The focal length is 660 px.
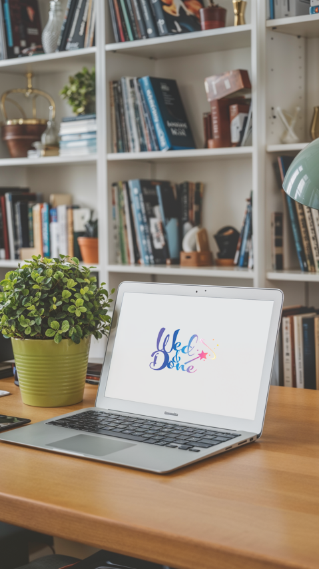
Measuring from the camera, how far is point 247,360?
1165 mm

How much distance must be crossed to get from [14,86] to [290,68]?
123 cm

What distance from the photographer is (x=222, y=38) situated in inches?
82.9

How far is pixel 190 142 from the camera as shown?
2307 millimetres

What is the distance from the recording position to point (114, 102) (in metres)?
2.30

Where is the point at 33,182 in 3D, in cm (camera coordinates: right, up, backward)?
(-54, 44, -284)

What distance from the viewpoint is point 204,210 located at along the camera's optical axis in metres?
2.41

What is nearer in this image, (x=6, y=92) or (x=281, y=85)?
(x=281, y=85)

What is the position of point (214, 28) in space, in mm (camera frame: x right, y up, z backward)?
(176, 811, -2081)

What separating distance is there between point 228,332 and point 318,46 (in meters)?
1.31

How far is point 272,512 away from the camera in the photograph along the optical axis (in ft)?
2.76

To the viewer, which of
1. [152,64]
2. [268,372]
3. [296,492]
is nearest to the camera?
[296,492]

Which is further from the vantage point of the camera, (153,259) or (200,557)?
(153,259)

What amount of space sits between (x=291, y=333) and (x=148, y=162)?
900mm

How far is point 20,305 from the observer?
134 centimetres

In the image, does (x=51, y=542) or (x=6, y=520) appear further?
(x=51, y=542)

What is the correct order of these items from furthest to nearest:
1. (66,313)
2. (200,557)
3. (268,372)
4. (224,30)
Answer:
(224,30) → (66,313) → (268,372) → (200,557)

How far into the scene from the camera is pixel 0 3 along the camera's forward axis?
8.42 ft

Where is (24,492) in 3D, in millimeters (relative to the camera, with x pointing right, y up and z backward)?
(-185, -286, -918)

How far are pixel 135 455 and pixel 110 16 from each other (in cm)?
171

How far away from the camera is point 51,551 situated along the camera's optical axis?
7.44 feet

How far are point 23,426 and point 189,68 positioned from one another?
1.62 metres

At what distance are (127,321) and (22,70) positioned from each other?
1.70 m
